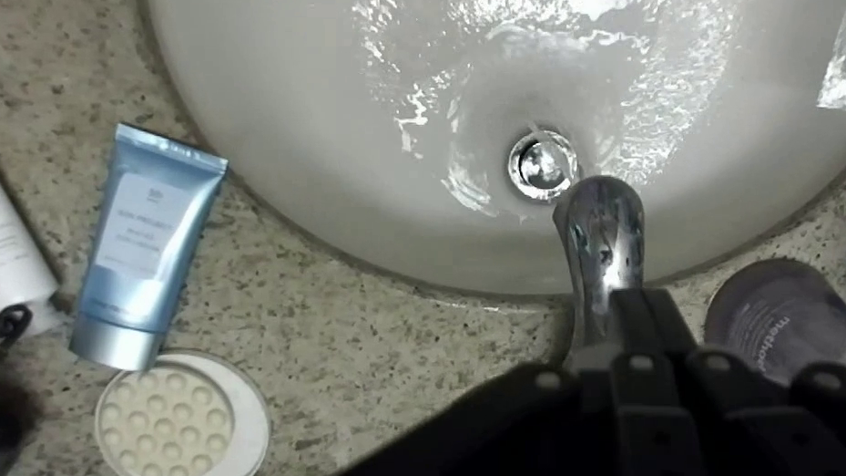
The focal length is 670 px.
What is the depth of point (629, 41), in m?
0.352
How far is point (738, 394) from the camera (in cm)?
11.7
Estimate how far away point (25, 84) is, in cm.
32.7
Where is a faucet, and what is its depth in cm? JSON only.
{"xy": [597, 215], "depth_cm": 30.0}
